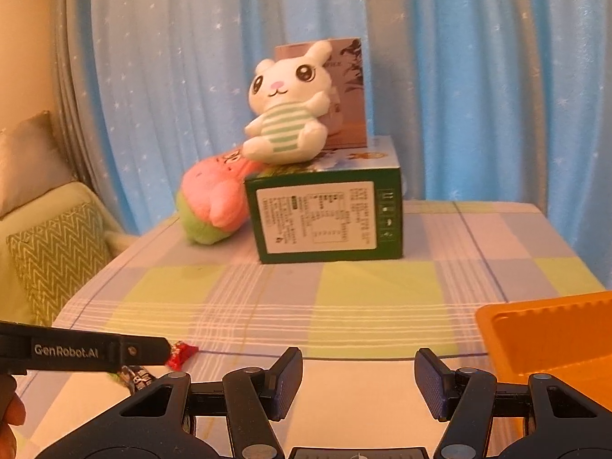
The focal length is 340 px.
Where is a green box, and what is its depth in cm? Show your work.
Pixel: (335, 206)
Edges: (248, 203), (401, 197)
Size in the image = sqrt((401 - 248)^2 + (203 - 197)^2) = 153 px
Real size: about 20.2 cm
Distance from the camera = focal length * real size / size in the image = 340 * 20.2 / 153 = 44.9 cm
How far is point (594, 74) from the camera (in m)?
0.476
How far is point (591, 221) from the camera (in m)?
0.650
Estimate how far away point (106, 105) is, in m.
0.917
